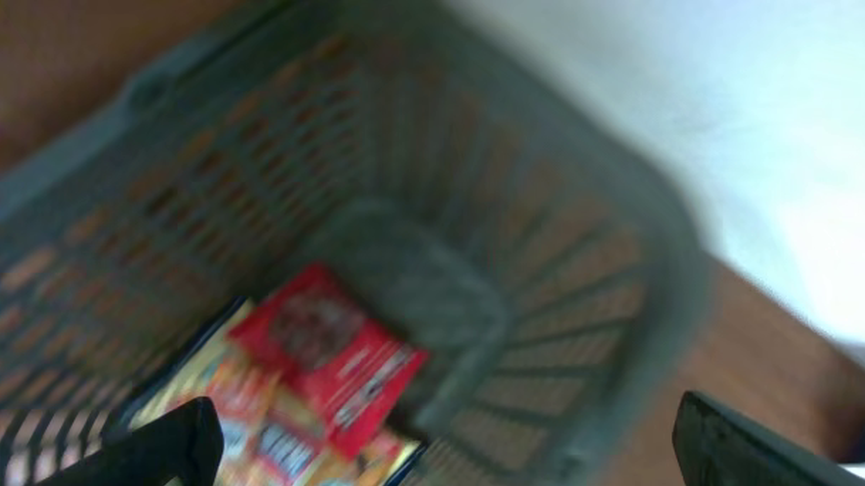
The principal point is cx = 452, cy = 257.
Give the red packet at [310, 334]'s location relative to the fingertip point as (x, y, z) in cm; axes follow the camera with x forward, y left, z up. [32.4, 12.9, -3.6]
